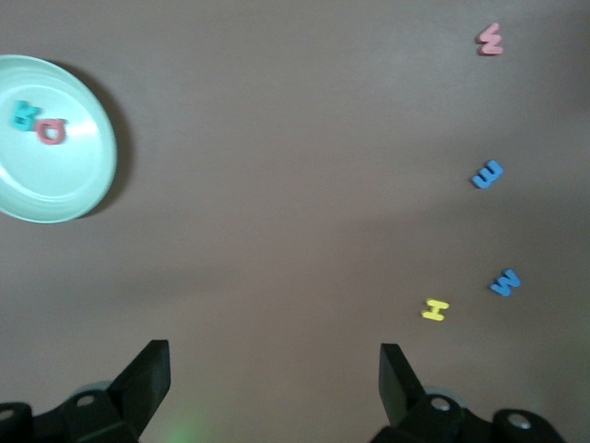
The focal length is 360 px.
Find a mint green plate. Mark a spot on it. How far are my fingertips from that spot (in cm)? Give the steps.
Where the fingertips would meet: at (275, 360), depth ≈ 16.4 cm
Mint green plate: at (52, 184), depth ≈ 46.2 cm
Ahead = object depth - fingertip depth = 46.2 - 16.4 = 29.8 cm
Right of the fingertips ≈ -31.0 cm
Down from the fingertips ≈ -11.6 cm
Total distance = sqrt(ahead^2 + right^2 + down^2) = sqrt(29.8^2 + (-31.0)^2 + (-11.6)^2) = 44.5 cm
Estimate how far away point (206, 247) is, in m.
0.499
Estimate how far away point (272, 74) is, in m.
0.442
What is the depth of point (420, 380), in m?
0.574
